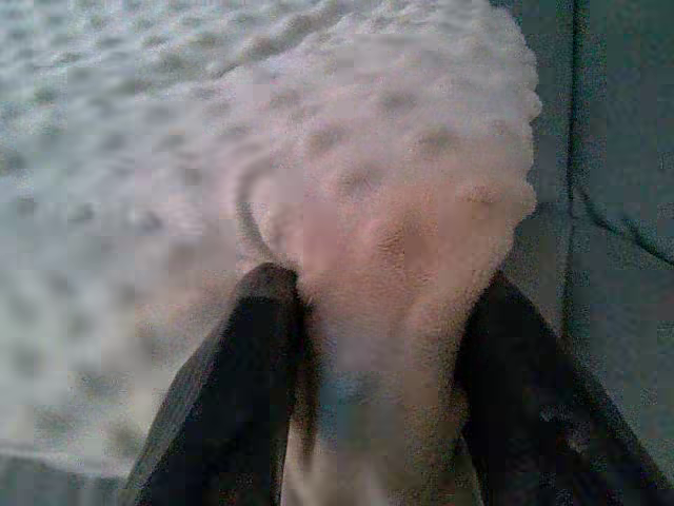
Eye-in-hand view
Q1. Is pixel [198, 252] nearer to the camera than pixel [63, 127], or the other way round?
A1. pixel [198, 252]

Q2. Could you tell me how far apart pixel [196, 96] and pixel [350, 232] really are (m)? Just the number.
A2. 0.10

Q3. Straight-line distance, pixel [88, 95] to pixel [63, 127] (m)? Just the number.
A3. 0.02

